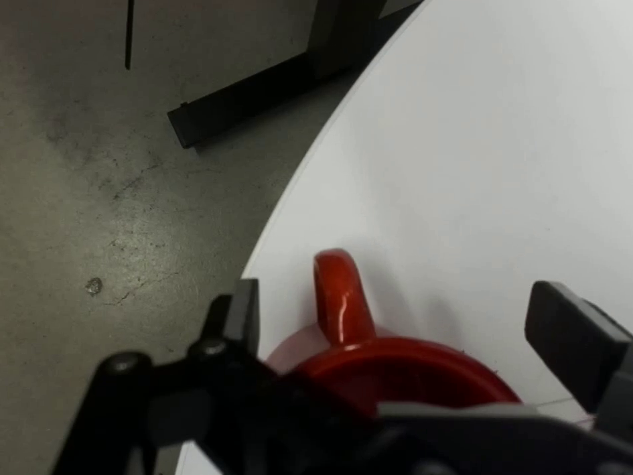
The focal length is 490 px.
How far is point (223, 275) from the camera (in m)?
0.932
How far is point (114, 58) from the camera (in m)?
0.917
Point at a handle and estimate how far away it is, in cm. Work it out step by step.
Position in the image: (344, 320)
Edge pixels: (324, 250), (352, 343)
Apparent span = sqrt((352 - 324)**2 + (343 - 250)**2) = 97 px
Physical span ~ 3.2 cm
Depth = focal length * physical span / apparent span = 490 * 3.2 / 97 = 16.2 cm
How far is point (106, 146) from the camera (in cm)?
91.8
